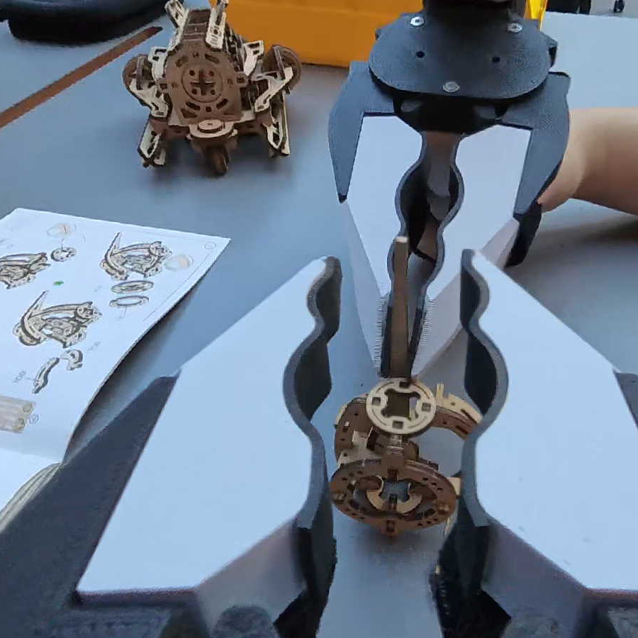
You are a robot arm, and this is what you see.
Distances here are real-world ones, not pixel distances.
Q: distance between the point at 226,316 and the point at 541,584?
Around 0.242 m
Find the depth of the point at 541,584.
Around 0.063 m
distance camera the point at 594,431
Around 0.078 m
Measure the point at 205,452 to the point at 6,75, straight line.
Around 0.578 m
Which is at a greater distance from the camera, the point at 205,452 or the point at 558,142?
The point at 558,142
